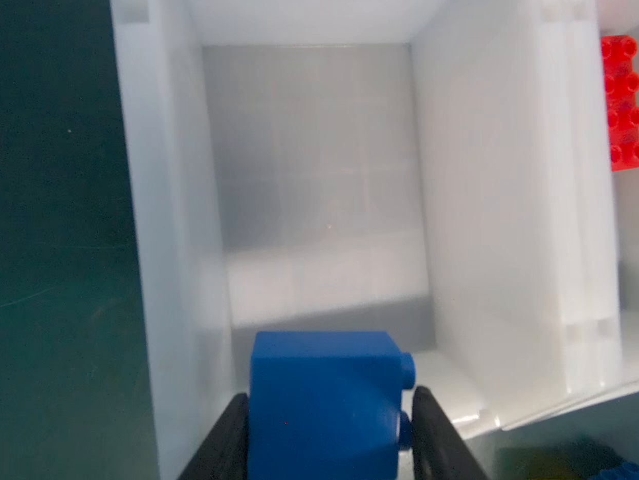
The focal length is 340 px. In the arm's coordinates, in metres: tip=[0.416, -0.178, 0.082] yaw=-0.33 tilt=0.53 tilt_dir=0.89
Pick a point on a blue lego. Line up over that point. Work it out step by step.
Blue lego: pixel (324, 368)
Going straight down, the gripper lands at: (328, 395)
Offset right in the image: about -0.005 m
Offset up in the image: about 0.013 m
Image right, in the arm's axes = (cos(yaw), sin(yaw)) = (cos(-0.33), sin(-0.33)) = (0.946, -0.324)
Image up, in the arm's axes = (-sin(yaw), cos(yaw)) = (0.324, 0.946)
Move = offset right * image right + offset up * image up = -0.005 * (0.946, -0.324) + 0.013 * (0.324, 0.946) = (-0.001, 0.014) m
Target = tip + move = (0.416, -0.178) + (-0.001, 0.014) = (0.415, -0.164) m
Distance to move = sqrt((-0.001)^2 + 0.014^2) = 0.014 m
Lined up already (within 0.02 m)? 0.014 < 0.02, so yes
